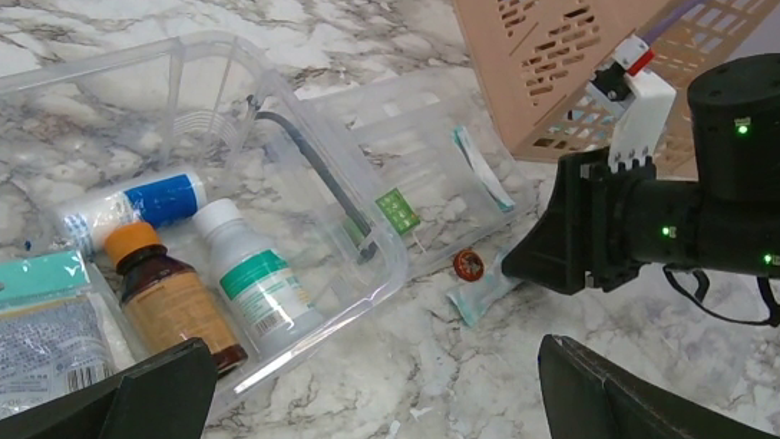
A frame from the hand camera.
To get to the medicine kit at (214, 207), what vertical direction in the photo does the brown bottle at (165, 300) need to move in? Format: JSON
Answer: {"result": "up"}
Gripper fingertips to the white bottle at (251, 274), straight line: more than 9 cm? Format: JSON
Answer: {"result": true}
Hey, is the medicine kit off to the right of your fingertips? Format: JSON
Answer: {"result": false}
Which way, right or left, should the brown bottle at (165, 300) be shifted to be centred horizontally in the image? Format: JSON
Answer: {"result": "right"}
Is the gripper's fingertip position short of the medicine kit after moving 9.2 cm forward? Format: JSON
Answer: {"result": true}
